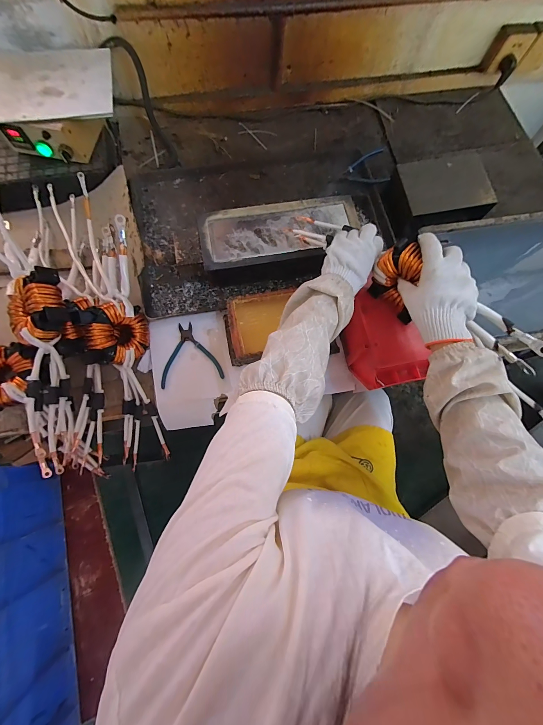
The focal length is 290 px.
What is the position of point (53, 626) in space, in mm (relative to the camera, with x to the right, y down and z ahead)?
(-418, 507, 556)

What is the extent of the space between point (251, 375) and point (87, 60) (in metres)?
0.86

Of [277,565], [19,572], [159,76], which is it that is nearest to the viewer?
[277,565]

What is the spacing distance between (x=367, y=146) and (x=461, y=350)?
74.4 centimetres

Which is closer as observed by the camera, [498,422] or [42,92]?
[498,422]

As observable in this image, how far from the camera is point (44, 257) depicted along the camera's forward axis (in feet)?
2.17

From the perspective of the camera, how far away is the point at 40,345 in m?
0.51

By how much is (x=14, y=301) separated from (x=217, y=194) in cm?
49.8

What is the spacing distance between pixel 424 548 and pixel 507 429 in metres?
0.18

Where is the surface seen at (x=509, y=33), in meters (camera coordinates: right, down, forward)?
(0.629, -0.871, 0.765)

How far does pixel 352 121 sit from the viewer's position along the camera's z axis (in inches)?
32.48

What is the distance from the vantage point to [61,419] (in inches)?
21.29

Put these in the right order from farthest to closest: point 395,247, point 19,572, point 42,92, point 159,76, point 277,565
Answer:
1. point 159,76
2. point 42,92
3. point 19,572
4. point 395,247
5. point 277,565

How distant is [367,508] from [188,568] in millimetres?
206

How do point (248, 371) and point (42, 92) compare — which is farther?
point (42, 92)

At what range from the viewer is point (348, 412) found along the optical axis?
678 mm

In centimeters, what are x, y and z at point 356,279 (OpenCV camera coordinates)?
(13.6, -13.4, 46.4)

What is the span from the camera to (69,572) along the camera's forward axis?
0.61 meters

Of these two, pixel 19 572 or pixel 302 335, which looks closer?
pixel 302 335

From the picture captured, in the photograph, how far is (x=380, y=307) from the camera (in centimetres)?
53.9

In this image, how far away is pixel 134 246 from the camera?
0.64 meters

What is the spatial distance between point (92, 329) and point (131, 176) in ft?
1.45

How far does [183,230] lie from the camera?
70.1 centimetres
